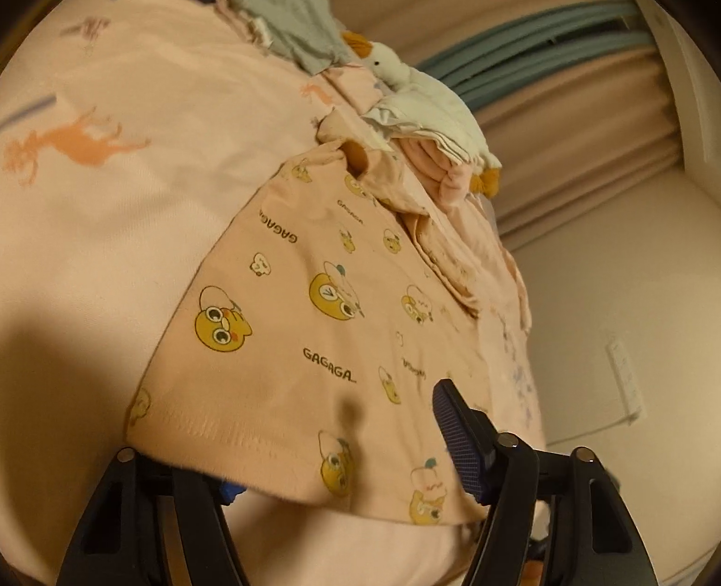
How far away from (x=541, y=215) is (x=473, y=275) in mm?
1338

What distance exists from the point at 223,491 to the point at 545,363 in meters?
1.496

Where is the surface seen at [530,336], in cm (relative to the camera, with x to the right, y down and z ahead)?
(91.0, 22.1, 131.9)

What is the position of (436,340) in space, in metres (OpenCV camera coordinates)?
(0.076, 0.047, 0.275)

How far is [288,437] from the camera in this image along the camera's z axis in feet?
0.345

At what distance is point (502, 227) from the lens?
1.625 m

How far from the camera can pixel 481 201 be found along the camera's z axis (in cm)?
122.0

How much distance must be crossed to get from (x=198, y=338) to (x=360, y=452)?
101mm

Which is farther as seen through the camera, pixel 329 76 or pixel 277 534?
pixel 329 76

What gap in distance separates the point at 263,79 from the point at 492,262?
0.767 meters

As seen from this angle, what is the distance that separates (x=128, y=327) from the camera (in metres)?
0.077

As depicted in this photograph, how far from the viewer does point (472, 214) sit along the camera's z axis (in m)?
0.743

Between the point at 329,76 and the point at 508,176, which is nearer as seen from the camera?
the point at 329,76

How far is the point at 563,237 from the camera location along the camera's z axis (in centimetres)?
147.8

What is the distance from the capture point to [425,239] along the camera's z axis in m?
0.375

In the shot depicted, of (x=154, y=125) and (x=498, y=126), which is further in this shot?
(x=498, y=126)

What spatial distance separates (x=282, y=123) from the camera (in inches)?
9.46

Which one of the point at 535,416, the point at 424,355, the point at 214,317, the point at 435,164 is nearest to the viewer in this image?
the point at 214,317

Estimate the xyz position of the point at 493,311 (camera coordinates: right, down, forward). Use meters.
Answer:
(0.334, 0.042, 0.663)

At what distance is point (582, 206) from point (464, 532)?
197.4 cm

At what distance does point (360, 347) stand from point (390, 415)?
1.89 inches

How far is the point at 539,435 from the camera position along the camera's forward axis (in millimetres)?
645

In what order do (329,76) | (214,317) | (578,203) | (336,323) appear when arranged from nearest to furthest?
1. (214,317)
2. (336,323)
3. (329,76)
4. (578,203)
